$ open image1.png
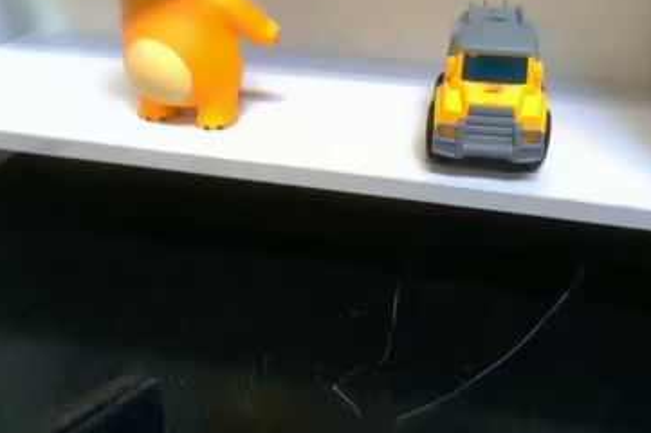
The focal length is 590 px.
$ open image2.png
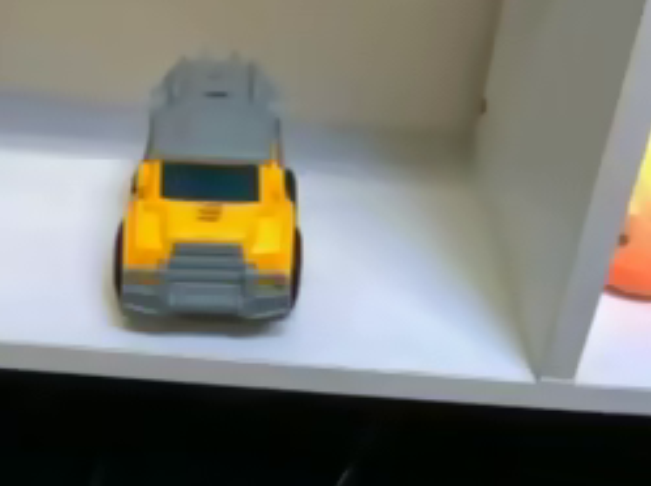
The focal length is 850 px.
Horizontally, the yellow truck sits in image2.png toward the left.
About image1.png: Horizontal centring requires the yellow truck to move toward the left.
